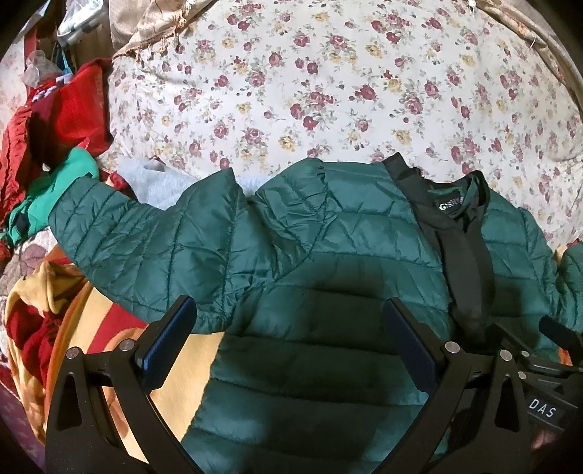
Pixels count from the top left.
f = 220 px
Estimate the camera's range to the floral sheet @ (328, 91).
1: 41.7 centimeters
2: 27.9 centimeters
2: 27.9 centimeters
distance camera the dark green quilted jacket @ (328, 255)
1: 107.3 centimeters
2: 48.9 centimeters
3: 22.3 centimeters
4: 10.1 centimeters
3: 22.3 centimeters
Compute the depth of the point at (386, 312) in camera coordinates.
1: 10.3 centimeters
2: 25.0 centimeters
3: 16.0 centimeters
1: 10.3 centimeters
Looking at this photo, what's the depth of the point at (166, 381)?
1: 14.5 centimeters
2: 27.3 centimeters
1: 14.5 centimeters
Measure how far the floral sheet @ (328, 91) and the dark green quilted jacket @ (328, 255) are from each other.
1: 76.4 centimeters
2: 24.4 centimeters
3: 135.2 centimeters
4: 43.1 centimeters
2: 24.4 centimeters
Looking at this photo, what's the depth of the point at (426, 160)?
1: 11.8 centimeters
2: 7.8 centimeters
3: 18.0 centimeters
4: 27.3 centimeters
4: 27.3 centimeters
